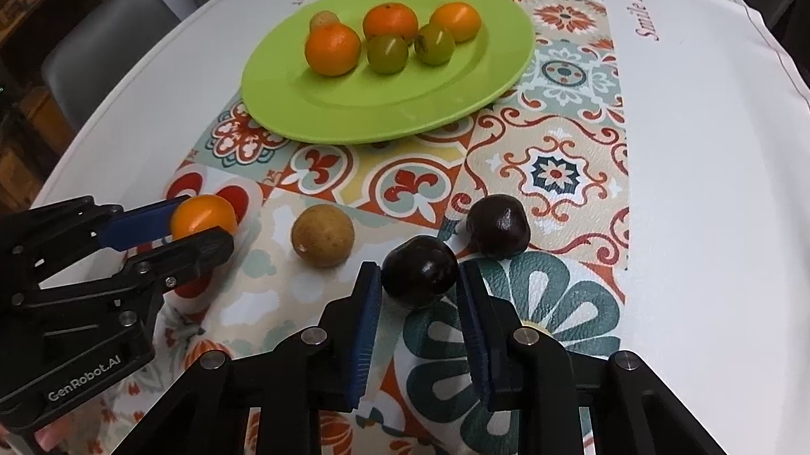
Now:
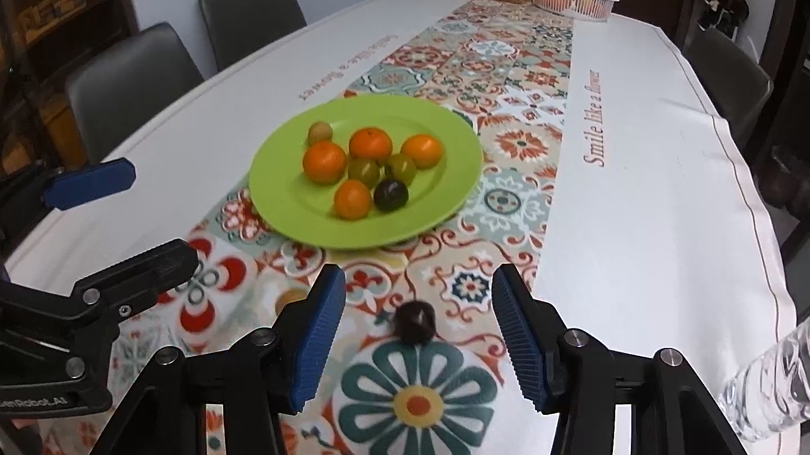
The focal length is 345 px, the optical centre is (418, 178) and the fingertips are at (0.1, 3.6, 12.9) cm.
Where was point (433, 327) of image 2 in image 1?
[526, 229]
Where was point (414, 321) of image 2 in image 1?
[499, 225]
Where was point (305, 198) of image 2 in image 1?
[315, 95]
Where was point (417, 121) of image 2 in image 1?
out of view
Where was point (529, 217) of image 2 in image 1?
[600, 89]
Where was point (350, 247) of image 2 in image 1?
[387, 137]
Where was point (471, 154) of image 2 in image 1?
[517, 21]
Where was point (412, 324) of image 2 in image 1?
[496, 230]
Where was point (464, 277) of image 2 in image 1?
[544, 162]
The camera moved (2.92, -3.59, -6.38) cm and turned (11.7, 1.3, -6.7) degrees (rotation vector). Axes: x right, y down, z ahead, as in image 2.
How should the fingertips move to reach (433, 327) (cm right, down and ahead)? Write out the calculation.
In image 1: (526, 229)
Lens distortion: small
With the camera's turn undone = (526, 229) rotated by (-11.7, -1.3, 6.7) degrees = (512, 316)
Shift in x = 512 - 433 = 79 px
Pixels from centre = 512 - 418 = 94 px
Depth = (focal length · move right - pixels from centre · move ahead) / shift = (345 · 2.92 - 94 · (-6.38)) / 79 = (1007.4 - (-599.72)) / 79 = 1607.12 / 79 = 20.3 cm
Right of the camera ≈ 0.9 cm
Down from the camera ≈ 9.4 cm
From the fingertips = (right, down, depth) - fingertips = (0.9, 9.4, 20.3) - (0.1, 3.6, 12.9) = (0.8, 5.8, 7.4) cm
Is that point where the fingertips would close? no
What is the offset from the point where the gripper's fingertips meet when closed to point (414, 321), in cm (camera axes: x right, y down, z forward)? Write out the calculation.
In image 1: (499, 225)
Lens distortion: small
With the camera's turn undone = (499, 225) rotated by (-11.7, -1.3, 6.7) degrees = (484, 309)
Shift in x = 484 - 414 = 70 px
Pixels from centre = 484 - 418 = 66 px
Depth = (focal length · move right - pixels from centre · move ahead) / shift = (345 · 2.92 - 66 · (-6.38)) / 70 = (1007.4 - (-421.08)) / 70 = 1428.48 / 70 = 20.4 cm
Right of the camera ≈ -0.3 cm
Down from the camera ≈ 9.1 cm
From the fingertips = (right, down, depth) - fingertips = (-0.3, 9.1, 20.4) - (0.1, 3.6, 12.9) = (-0.4, 5.5, 7.5) cm
Is that point where the fingertips would close? no
